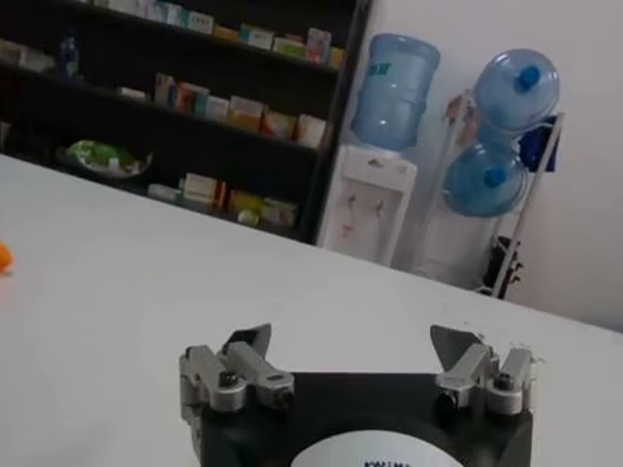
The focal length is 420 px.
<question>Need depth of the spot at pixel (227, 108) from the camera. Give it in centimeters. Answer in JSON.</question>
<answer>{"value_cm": 183.8}</answer>
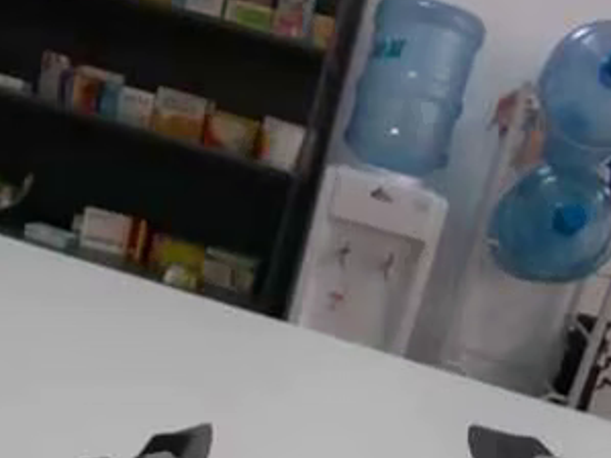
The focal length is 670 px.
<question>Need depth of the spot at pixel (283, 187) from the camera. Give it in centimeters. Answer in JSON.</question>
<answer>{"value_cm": 194.5}</answer>
